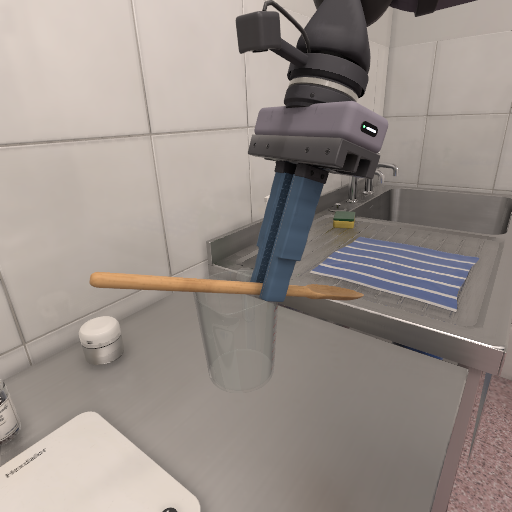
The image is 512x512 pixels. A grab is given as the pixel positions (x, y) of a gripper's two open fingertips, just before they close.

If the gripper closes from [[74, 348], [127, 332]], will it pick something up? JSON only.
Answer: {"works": true}

